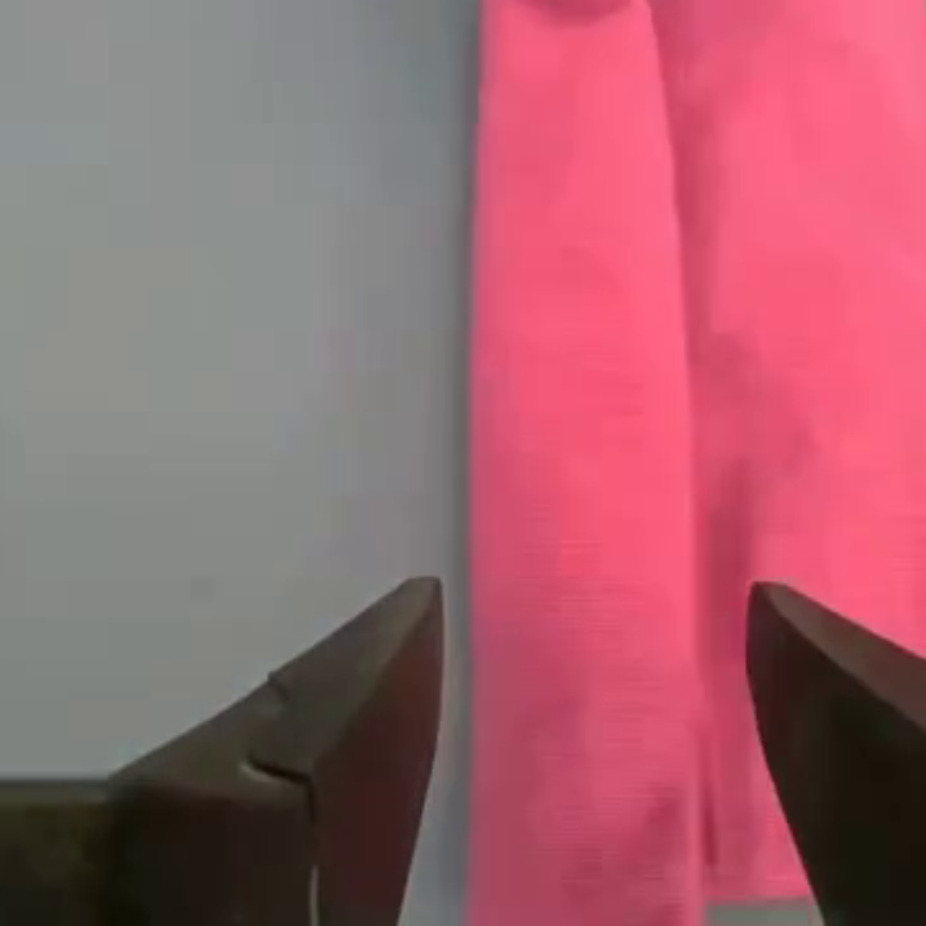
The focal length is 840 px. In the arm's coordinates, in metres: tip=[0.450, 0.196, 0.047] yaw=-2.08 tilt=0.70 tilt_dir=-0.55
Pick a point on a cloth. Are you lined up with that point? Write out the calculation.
Cloth: at (739, 428)
Going straight down, the gripper lands at: (575, 648)
Offset right in the picture ≈ 0.035 m
Offset up in the picture ≈ 0.046 m
Picture right, in the arm's axes = (cos(yaw), sin(yaw)) = (cos(-2.08), sin(-2.08)) = (-0.487, -0.873)
Picture up, in the arm's axes = (-sin(yaw), cos(yaw)) = (0.873, -0.487)
Move = offset right · picture right + offset up · picture up = 0.035 · (-0.487, -0.873) + 0.046 · (0.873, -0.487) = (0.023, -0.053) m
Target = tip + move = (0.450, 0.196) + (0.023, -0.053) = (0.473, 0.143) m
Distance to move = √(0.023² + (-0.053)²) = 0.058 m
Lined up (within 0.02 m)? 0.058 ≥ 0.02, so no
